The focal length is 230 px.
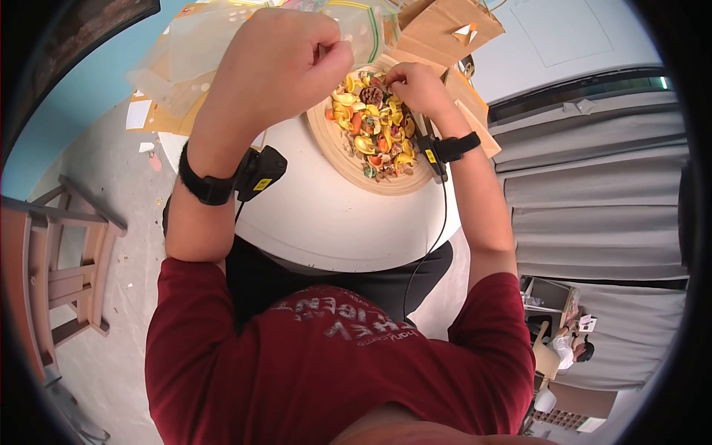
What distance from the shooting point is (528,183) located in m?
1.616

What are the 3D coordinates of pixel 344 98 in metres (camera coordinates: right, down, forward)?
(-0.006, -0.198, 0.345)

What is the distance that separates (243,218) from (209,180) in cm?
15.5

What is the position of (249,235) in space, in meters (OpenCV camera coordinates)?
(-0.145, 0.028, 0.312)

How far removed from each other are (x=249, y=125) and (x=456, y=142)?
27.6cm

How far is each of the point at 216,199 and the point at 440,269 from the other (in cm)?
58.7

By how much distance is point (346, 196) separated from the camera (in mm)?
384

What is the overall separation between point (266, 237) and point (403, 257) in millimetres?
261

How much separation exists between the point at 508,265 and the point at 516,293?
5.3 centimetres

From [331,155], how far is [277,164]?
5.32 inches

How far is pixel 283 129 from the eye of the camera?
0.336 metres

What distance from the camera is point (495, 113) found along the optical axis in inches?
69.41

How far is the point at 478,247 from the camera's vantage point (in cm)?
32.6

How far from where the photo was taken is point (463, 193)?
328 millimetres

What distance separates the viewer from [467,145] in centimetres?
28.5

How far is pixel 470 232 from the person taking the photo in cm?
33.7

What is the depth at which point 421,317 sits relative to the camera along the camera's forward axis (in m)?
1.286

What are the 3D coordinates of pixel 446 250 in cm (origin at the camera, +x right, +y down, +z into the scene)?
(28.1, 9.6, 60.3)
